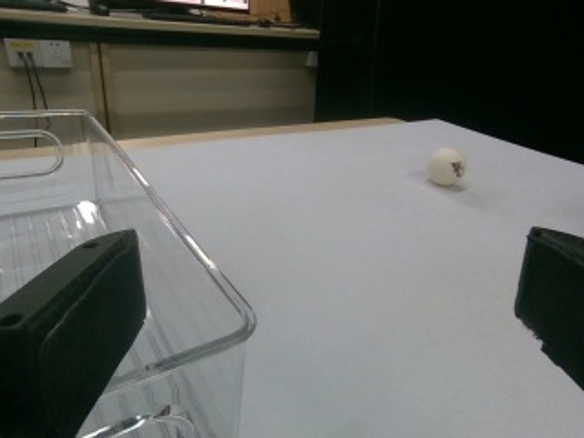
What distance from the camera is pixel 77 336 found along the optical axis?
6.5 centimetres

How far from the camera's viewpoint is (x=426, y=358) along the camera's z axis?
0.204 meters

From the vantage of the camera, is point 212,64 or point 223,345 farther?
point 212,64

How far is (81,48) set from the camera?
50.60 inches

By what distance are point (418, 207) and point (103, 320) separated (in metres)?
0.335

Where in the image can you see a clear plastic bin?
(177, 238)

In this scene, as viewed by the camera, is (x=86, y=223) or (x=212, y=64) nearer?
(x=86, y=223)

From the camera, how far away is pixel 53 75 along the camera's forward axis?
127.6 centimetres

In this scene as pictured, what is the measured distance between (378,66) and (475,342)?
1.395 meters

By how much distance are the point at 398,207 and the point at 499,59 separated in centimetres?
89.7

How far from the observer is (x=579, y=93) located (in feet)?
2.898

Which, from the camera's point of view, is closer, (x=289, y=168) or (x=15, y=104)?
(x=289, y=168)

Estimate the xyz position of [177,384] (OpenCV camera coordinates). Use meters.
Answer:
(-0.030, 0.044, 0.105)

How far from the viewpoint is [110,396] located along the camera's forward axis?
0.085 m

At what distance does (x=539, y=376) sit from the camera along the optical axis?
0.657ft

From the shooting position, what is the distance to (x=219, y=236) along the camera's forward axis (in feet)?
0.951

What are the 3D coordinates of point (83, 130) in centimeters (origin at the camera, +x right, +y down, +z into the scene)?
(-15.0, -6.4, 28.3)

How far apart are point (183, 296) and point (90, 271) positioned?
0.095 metres
